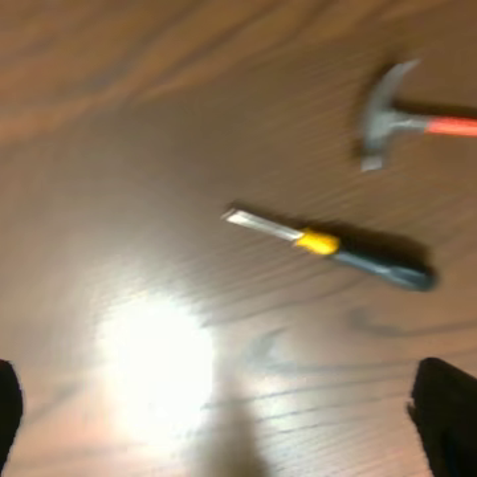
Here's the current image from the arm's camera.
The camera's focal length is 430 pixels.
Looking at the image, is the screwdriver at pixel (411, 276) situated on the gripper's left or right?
Easy: right.

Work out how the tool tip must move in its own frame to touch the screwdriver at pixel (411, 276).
Go 13.3 centimetres to the right, 7.0 centimetres down and 17.5 centimetres forward.

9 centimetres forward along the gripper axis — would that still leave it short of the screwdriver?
yes

